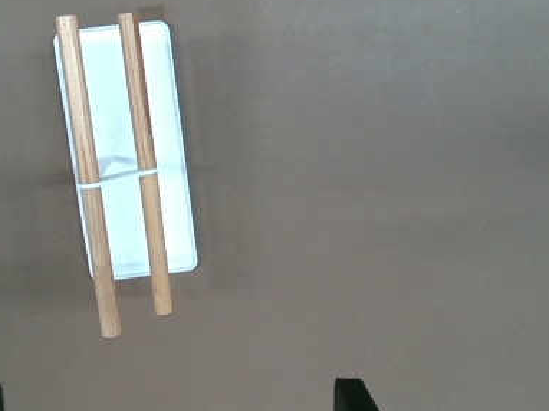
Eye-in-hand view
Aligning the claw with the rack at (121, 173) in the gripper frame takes 6.9 cm left and 3.8 cm up.
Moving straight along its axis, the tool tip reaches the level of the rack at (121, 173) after 35.3 cm.
